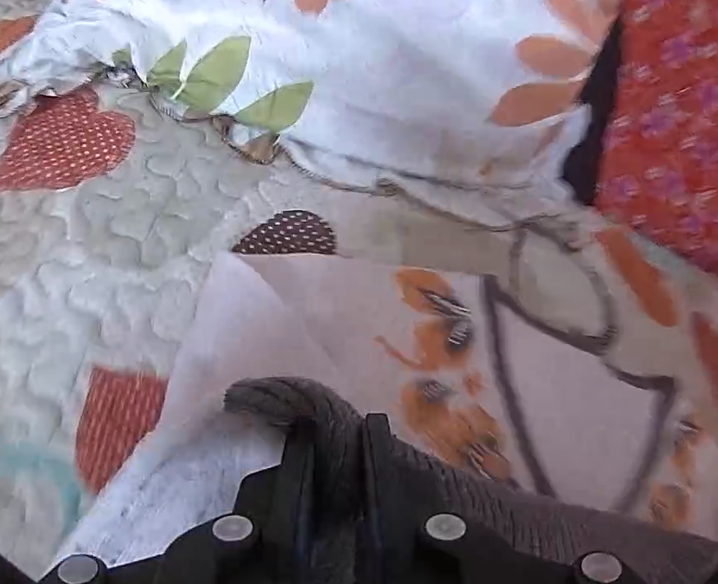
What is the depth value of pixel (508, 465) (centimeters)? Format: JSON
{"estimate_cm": 24.8}

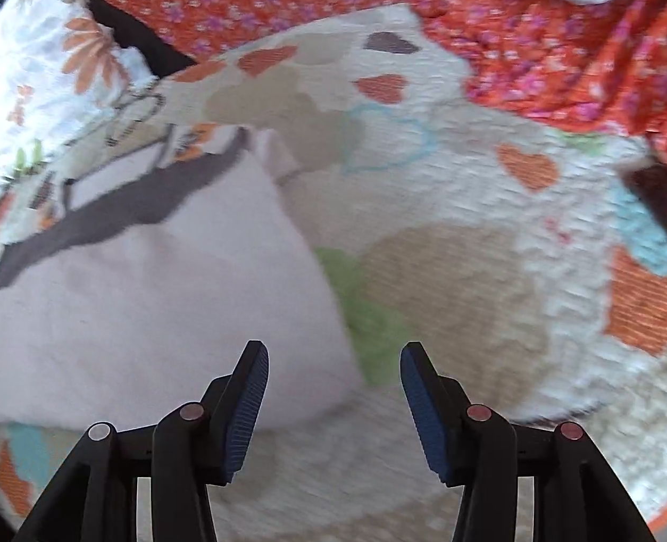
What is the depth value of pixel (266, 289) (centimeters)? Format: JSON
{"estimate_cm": 16.7}

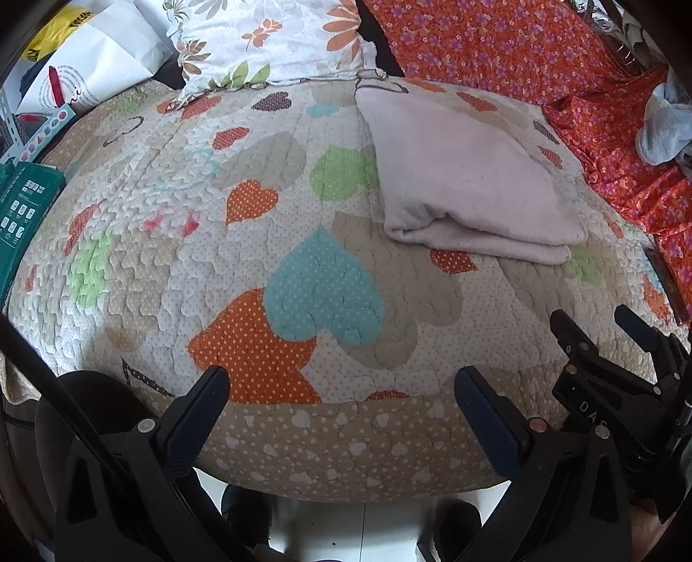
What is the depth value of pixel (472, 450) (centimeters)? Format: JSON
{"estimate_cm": 15.4}

